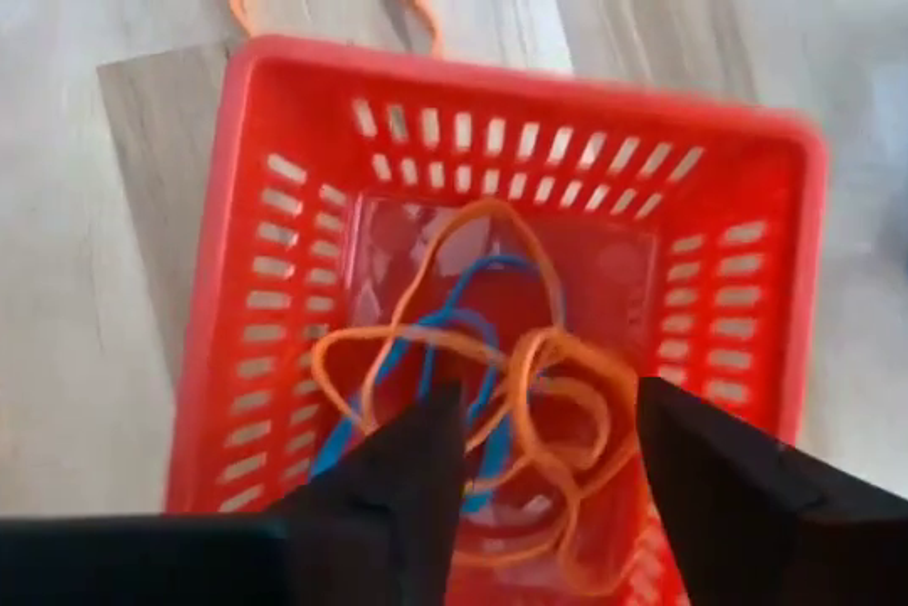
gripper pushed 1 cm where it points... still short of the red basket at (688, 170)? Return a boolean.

True

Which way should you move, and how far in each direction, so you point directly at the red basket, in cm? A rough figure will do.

Needs 3 cm to the right and 4 cm up to point at the red basket.

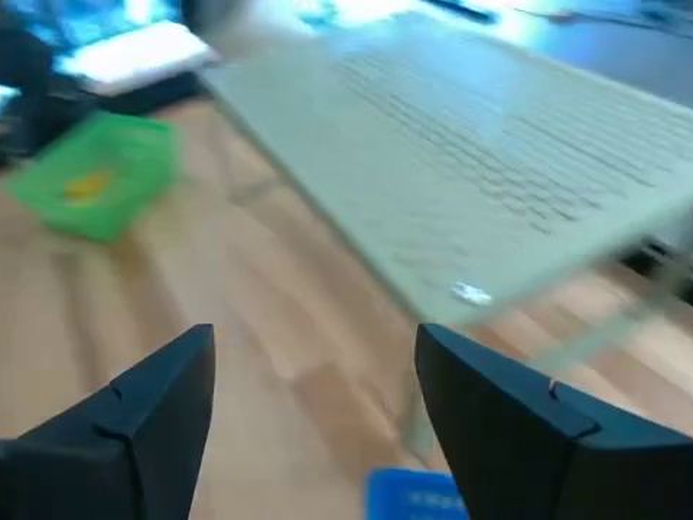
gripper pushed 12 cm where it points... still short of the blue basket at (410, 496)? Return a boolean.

False

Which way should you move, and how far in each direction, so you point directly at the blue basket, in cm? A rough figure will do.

Needs 5 cm to the right and 13 cm down to point at the blue basket.

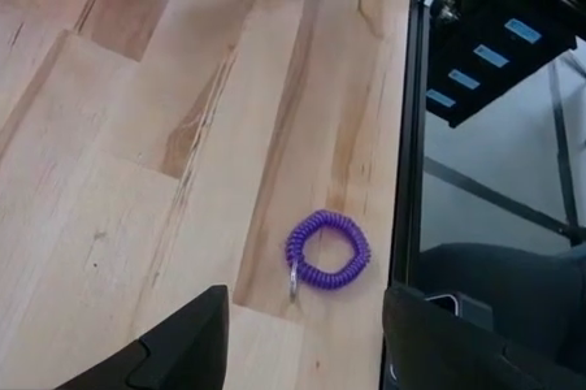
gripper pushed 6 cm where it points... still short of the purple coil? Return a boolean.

True

